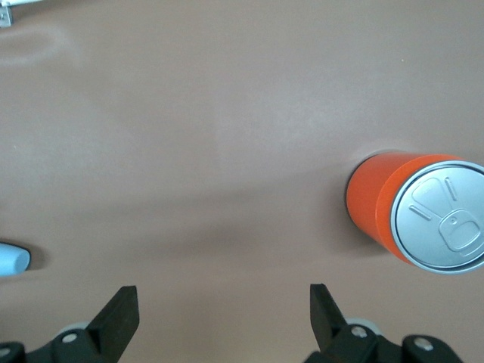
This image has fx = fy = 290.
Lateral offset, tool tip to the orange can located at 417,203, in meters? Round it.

right 0.27 meters

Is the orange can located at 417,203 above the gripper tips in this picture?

yes

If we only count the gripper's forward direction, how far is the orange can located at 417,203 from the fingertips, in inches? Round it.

10 inches

